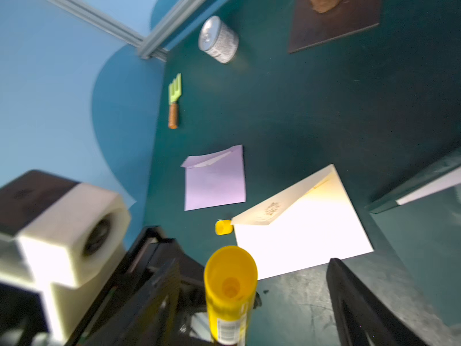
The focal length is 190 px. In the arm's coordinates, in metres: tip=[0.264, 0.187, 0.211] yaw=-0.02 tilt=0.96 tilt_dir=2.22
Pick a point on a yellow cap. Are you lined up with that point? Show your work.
Yellow cap: pixel (224, 227)
Spot straight below the gripper: (258, 274)
Gap right in the picture: about -0.240 m
Gap up in the picture: about 0.000 m
Picture right, in the arm's axes = (cos(yaw), sin(yaw)) = (cos(-0.02), sin(-0.02)) = (1.000, -0.020)
Picture up, in the arm's axes = (-sin(yaw), cos(yaw)) = (0.020, 1.000)
Move = gap right * picture right + gap up * picture up = -0.240 * (1.000, -0.020) + 0.000 * (0.020, 1.000) = (-0.240, 0.005) m
Target = tip + move = (0.264, 0.187) + (-0.240, 0.005) = (0.024, 0.192) m
Distance to move = sqrt((-0.240)^2 + 0.005^2) = 0.240 m
Lined up (within 0.02 m)? 0.240 >= 0.02, so no
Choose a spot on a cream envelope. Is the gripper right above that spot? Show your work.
Cream envelope: pixel (303, 227)
Spot straight below the gripper: (258, 274)
Gap right in the picture: about -0.077 m (measured in the arm's xy plane; from this camera angle, the point appears right of the landing spot)
Gap up in the picture: about 0.007 m
Picture right, in the arm's axes = (cos(yaw), sin(yaw)) = (cos(-0.02), sin(-0.02)) = (1.000, -0.020)
Picture up, in the arm's axes = (-sin(yaw), cos(yaw)) = (0.020, 1.000)
Move = gap right * picture right + gap up * picture up = -0.077 * (1.000, -0.020) + 0.007 * (0.020, 1.000) = (-0.077, 0.009) m
Target = tip + move = (0.264, 0.187) + (-0.077, 0.009) = (0.187, 0.196) m
Distance to move = sqrt((-0.077)^2 + 0.009^2) = 0.078 m
Lined up (within 0.02 m)? 0.078 >= 0.02, so no
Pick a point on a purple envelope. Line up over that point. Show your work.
Purple envelope: pixel (214, 172)
Spot straight below the gripper: (258, 274)
Gap right in the picture: about -0.290 m
Gap up in the picture: about 0.112 m
Picture right, in the arm's axes = (cos(yaw), sin(yaw)) = (cos(-0.02), sin(-0.02)) = (1.000, -0.020)
Picture up, in the arm's axes = (-sin(yaw), cos(yaw)) = (0.020, 1.000)
Move = gap right * picture right + gap up * picture up = -0.290 * (1.000, -0.020) + 0.112 * (0.020, 1.000) = (-0.288, 0.118) m
Target = tip + move = (0.264, 0.187) + (-0.288, 0.118) = (-0.024, 0.305) m
Distance to move = sqrt((-0.288)^2 + 0.118^2) = 0.311 m
Lined up before moving (within 0.02 m)? 0.311 >= 0.02, so no
